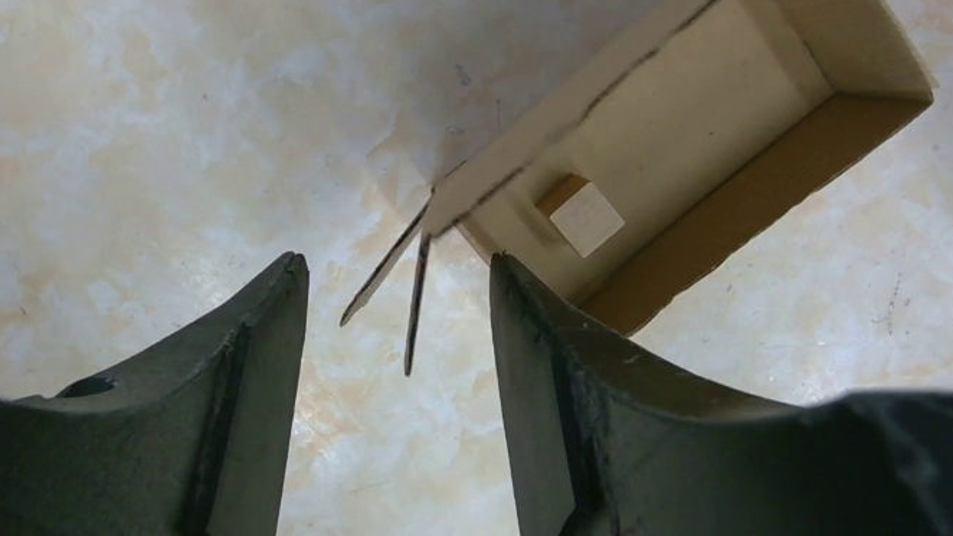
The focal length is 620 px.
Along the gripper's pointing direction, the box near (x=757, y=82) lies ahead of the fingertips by 14 centimetres.
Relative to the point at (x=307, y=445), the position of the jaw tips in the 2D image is higher.
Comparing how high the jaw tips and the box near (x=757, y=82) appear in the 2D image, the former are lower.
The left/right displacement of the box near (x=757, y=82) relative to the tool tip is 17 centimetres to the right.
